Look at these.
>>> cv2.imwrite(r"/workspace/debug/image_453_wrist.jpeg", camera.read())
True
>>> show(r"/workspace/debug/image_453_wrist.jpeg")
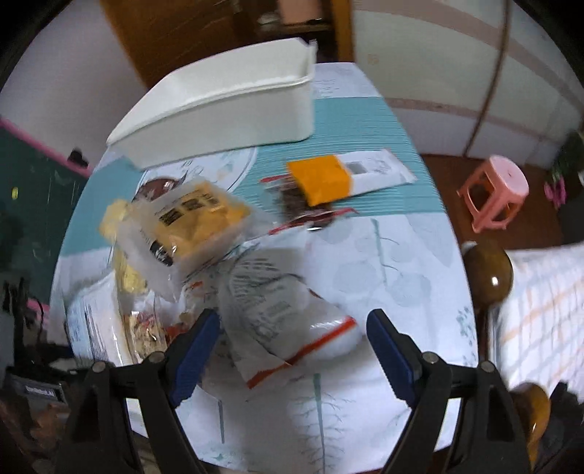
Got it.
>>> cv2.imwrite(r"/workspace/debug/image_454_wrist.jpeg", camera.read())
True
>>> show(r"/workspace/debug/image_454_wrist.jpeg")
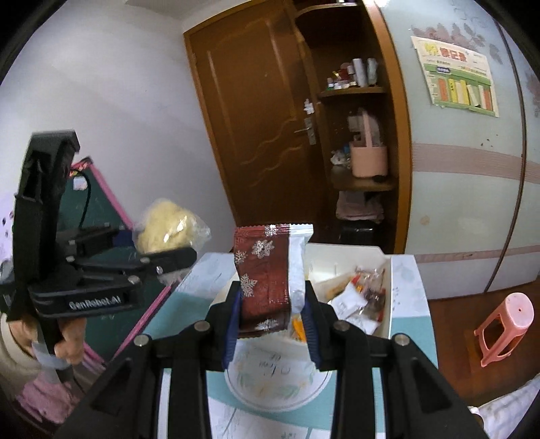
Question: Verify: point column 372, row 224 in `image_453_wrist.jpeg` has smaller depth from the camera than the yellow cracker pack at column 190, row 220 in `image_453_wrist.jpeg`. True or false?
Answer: false

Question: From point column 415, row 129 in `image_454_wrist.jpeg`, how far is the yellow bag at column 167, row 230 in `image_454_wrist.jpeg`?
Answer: 84.0 cm

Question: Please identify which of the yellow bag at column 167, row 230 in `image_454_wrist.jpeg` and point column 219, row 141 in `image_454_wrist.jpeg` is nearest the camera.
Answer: the yellow bag at column 167, row 230 in `image_454_wrist.jpeg`

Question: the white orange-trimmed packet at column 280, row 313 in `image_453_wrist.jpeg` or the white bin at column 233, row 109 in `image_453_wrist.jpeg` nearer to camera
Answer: the white orange-trimmed packet

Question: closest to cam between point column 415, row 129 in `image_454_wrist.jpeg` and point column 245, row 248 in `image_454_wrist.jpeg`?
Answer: point column 245, row 248 in `image_454_wrist.jpeg`

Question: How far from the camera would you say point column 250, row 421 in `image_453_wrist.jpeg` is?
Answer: 13.9 cm

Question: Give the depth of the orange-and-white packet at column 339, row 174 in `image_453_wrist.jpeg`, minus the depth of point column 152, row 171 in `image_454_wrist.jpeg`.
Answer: -86.7 cm

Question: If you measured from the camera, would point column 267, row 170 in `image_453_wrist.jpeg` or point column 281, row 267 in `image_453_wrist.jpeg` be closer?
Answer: point column 281, row 267 in `image_453_wrist.jpeg`

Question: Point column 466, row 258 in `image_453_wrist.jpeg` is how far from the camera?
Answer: 27.4 cm

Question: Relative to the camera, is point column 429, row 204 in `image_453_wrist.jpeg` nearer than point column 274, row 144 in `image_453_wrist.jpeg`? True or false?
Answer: true

